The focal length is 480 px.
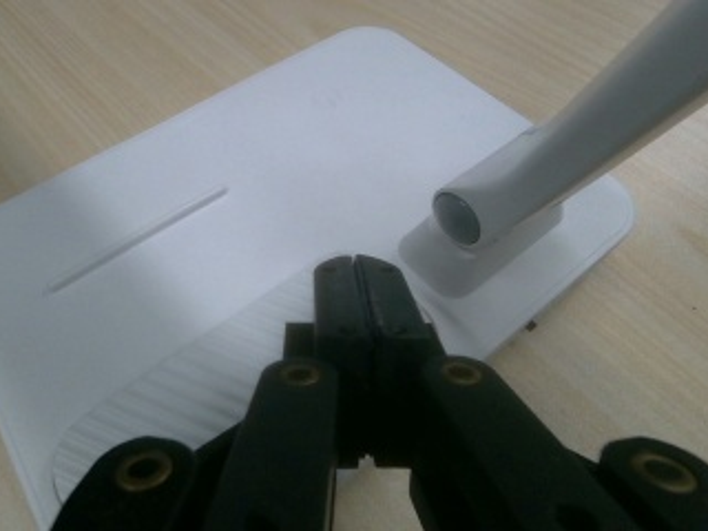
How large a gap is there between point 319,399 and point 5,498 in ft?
0.32

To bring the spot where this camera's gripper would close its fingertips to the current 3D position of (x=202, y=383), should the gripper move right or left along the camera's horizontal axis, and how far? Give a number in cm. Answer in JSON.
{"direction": "left", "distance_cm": 3.3}

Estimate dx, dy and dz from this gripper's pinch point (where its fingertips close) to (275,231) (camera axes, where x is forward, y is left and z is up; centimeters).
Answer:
(2.1, 2.0, 1.6)

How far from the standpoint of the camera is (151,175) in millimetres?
142

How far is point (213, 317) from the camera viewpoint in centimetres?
11.9

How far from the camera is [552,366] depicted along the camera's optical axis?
0.448 feet

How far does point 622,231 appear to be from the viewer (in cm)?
13.8

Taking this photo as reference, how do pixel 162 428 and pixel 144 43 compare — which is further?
pixel 144 43

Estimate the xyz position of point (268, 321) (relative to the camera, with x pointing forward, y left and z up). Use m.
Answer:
(0.115, 0.021, -0.014)

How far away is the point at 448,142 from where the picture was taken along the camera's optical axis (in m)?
0.15

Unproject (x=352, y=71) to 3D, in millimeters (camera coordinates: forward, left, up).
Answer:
(171, 1, 69)

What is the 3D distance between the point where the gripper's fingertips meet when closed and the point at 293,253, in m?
0.03

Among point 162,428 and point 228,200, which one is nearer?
point 162,428

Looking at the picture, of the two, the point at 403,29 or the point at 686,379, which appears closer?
the point at 686,379

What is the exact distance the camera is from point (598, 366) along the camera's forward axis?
0.14 metres

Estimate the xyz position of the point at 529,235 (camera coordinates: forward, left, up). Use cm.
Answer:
(12.8, -4.5, 0.8)

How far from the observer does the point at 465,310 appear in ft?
0.40

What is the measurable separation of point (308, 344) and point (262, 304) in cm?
3.8

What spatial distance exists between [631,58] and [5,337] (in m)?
0.14

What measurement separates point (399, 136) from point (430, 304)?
0.06m

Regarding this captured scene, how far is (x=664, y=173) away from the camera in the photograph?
0.17 metres

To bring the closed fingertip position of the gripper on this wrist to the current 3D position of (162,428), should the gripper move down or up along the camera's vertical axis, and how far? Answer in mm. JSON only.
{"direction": "down", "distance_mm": 29}

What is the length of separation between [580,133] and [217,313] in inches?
3.44

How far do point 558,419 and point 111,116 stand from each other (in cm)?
17.7

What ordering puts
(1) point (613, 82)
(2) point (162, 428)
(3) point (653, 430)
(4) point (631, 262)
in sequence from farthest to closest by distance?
(4) point (631, 262)
(3) point (653, 430)
(2) point (162, 428)
(1) point (613, 82)

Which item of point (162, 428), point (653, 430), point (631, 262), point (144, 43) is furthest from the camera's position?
point (144, 43)

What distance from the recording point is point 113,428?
101 millimetres
